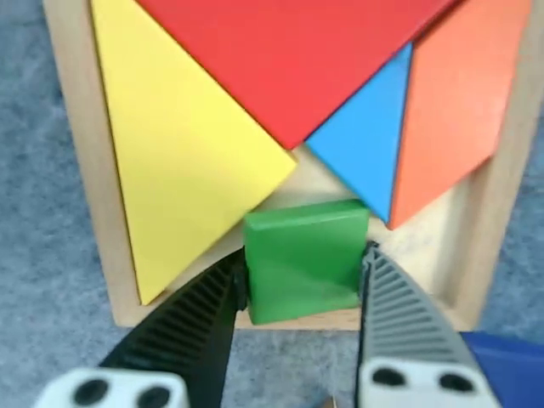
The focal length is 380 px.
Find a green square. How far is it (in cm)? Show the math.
Pixel: (305, 241)
Edge pixels: (247, 269), (362, 254)
Apparent size = sqrt((362 - 247)^2 + (269 - 254)^2) = 116 px
Actual size: about 3.4 cm
Depth = focal length * actual size / apparent size = 380 * 3.4 / 116 = 11.1 cm
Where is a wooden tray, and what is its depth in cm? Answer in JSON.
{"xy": [78, 153], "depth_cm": 10.1}
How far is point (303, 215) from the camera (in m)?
0.105
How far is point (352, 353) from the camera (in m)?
0.139
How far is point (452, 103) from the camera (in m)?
0.093
